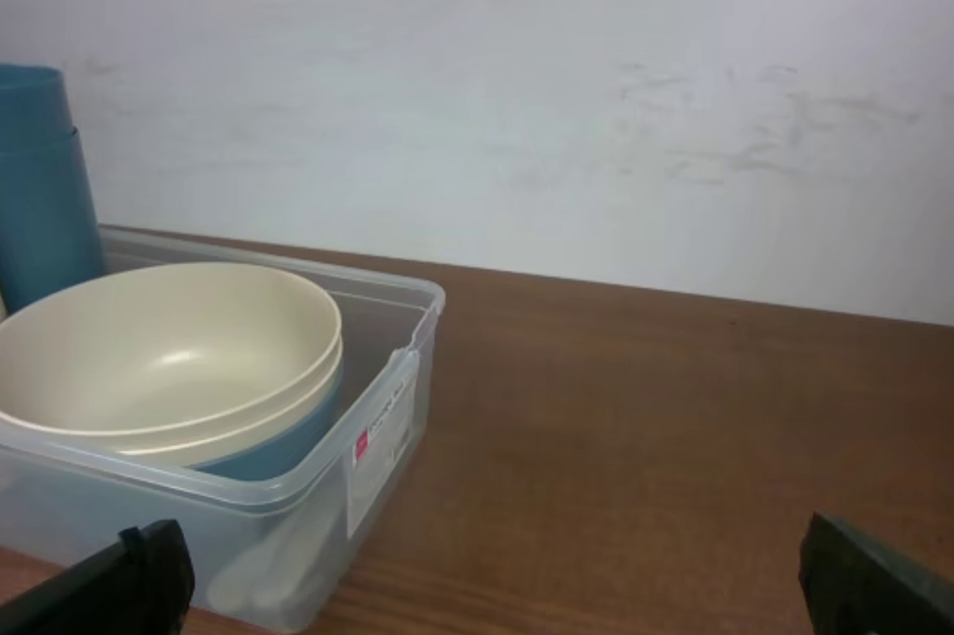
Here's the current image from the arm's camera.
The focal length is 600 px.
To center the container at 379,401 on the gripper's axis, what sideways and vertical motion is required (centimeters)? 4.6 centimeters left and 6.9 centimeters down
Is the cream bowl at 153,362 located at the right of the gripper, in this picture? No
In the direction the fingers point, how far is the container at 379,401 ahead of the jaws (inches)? Approximately 6.3 inches
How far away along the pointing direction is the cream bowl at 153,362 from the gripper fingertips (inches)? Approximately 10.2 inches
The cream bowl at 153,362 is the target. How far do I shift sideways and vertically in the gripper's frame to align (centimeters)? 20.7 centimeters left and 10.2 centimeters down
